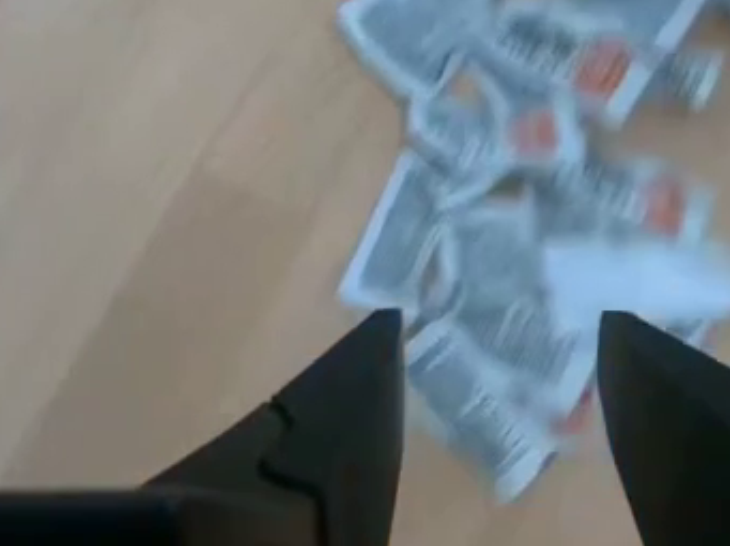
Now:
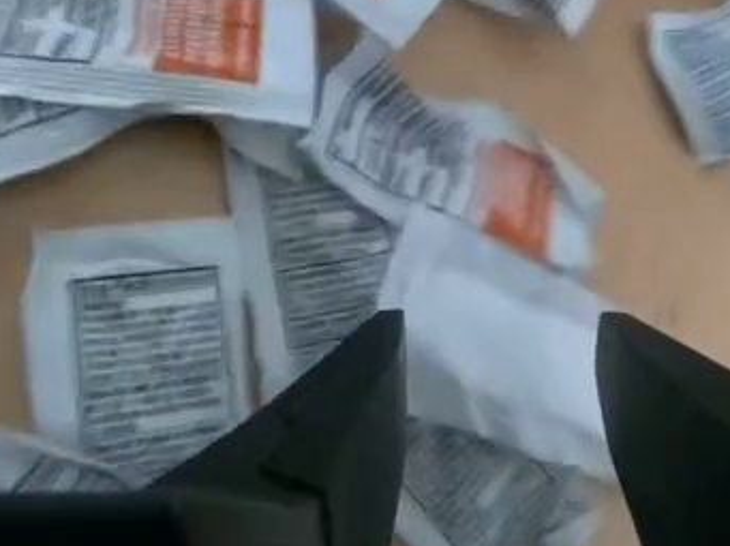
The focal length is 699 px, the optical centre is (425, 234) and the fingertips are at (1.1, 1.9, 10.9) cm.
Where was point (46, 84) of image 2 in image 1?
[475, 165]
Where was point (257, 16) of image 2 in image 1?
[551, 124]
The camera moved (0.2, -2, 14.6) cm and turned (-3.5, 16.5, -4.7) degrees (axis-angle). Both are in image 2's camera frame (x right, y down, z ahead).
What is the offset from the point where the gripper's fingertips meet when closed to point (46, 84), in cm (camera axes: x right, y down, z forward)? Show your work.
In image 1: (475, 165)
Lens distortion: small
Without the rotation = (475, 165) rotated by (3.5, -16.5, 4.7) degrees = (279, 115)
Shift in x = 279 − 46 = 233 px
Pixels from centre = 279 − 425 = -146 px
Depth = (focal length × move right − pixels from centre × move ahead) / shift = (699 × 0.2 − (-146) × 14.6) / 233 = (139.8 − (-2131.6)) / 233 = 2271.4 / 233 = 9.7 cm
Right of the camera = (x − centre x) × depth / focal length = (46 − 425) × 9.7 / 699 = -5.3 cm
Down from the camera = (y − centre y) × depth / focal length = (84 − 234) × 9.7 / 699 = -2.1 cm
Offset = (right, down, depth) − fingertips = (-5.3, -2.1, 9.7) − (1.1, 1.9, 10.9) = (-6.4, -4.0, -1.2) cm
Between the fingers? no
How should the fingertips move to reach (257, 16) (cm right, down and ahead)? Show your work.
In image 1: (551, 124)
Lens distortion: small
Without the rotation = (551, 124) rotated by (3.5, -16.5, 4.7) degrees = (359, 84)
Shift in x = 359 − 257 = 102 px
Pixels from centre = 359 − 425 = -66 px
Depth = (focal length × move right − pixels from centre × move ahead) / shift = (699 × 0.2 − (-66) × 14.6) / 102 = (139.8 − (-963.6)) / 102 = 1103.4 / 102 = 10.8 cm
Right of the camera = (x − centre x) × depth / focal length = (257 − 425) × 10.8 / 699 = -2.6 cm
Down from the camera = (y − centre y) × depth / focal length = (16 − 234) × 10.8 / 699 = -3.4 cm
Offset = (right, down, depth) − fingertips = (-2.6, -3.4, 10.8) − (1.1, 1.9, 10.9) = (-3.7, -5.3, -0.1) cm
Between the fingers? no
